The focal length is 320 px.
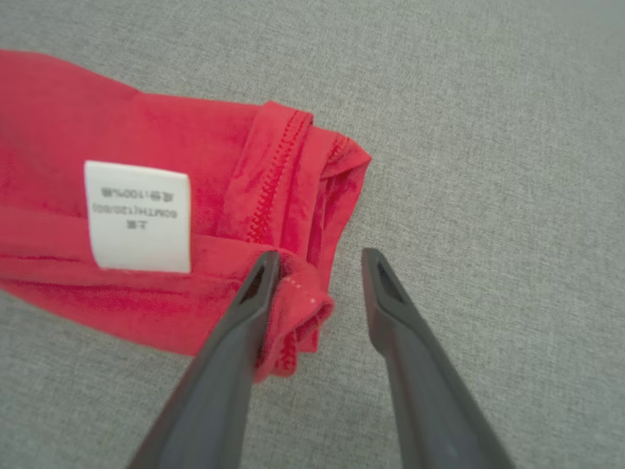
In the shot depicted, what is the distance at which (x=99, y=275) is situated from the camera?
11.0cm

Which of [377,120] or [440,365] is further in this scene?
[377,120]

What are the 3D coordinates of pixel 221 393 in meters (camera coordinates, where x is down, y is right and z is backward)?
(0.031, -0.018, -0.062)

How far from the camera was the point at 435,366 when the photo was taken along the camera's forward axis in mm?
66

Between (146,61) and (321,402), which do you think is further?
(146,61)

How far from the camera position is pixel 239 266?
11.1 centimetres

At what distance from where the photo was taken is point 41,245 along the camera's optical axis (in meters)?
0.11

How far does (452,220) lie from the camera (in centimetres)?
15.3

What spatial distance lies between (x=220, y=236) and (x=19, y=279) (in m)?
0.07

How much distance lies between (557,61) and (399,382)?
0.26 meters

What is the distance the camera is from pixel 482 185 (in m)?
0.16

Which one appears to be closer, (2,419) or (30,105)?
(2,419)

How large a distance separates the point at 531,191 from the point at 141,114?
0.20m

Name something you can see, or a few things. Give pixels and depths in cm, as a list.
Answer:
- white care label [138, 217]: 9.1 cm

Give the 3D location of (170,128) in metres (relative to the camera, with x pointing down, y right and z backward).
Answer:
(-0.048, -0.064, -0.144)

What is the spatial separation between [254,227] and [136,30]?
0.450ft

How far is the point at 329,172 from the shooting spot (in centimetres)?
13.8

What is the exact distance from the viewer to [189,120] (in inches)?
5.69
